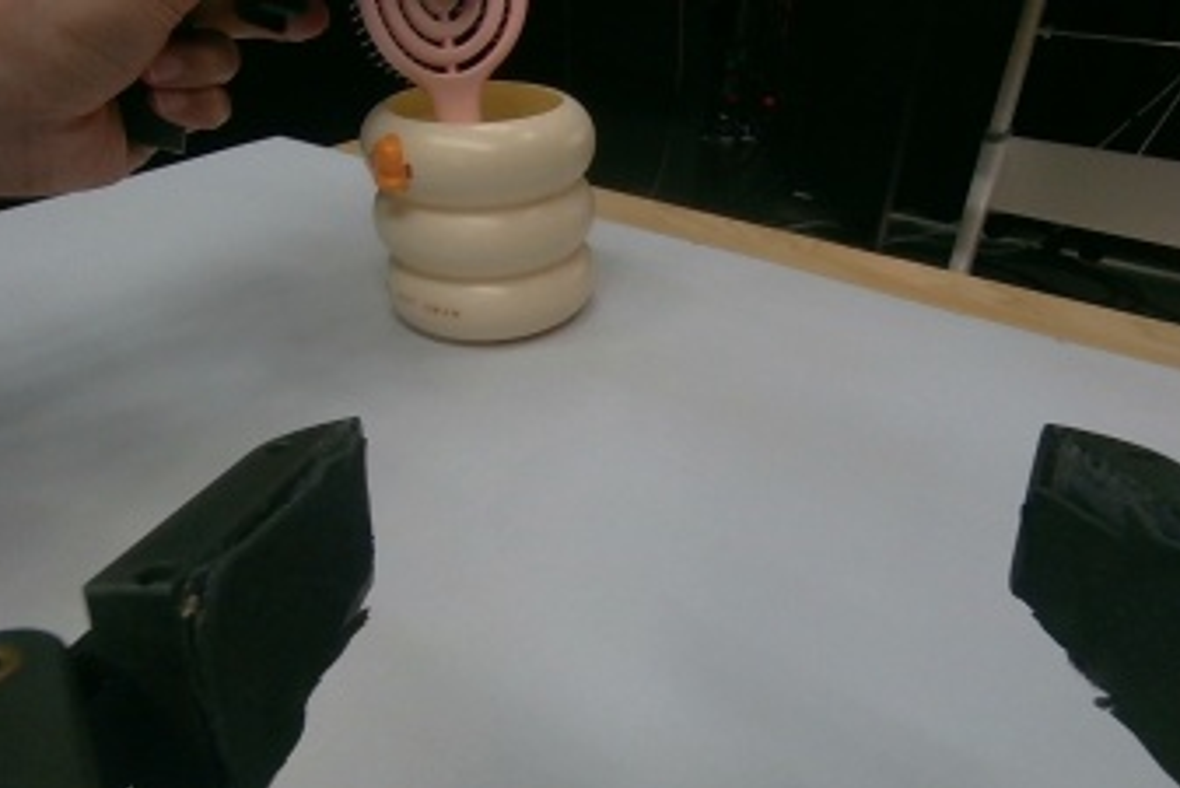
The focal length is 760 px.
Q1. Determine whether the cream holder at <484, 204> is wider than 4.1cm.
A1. Yes

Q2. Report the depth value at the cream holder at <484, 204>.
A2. Looks like 315mm.

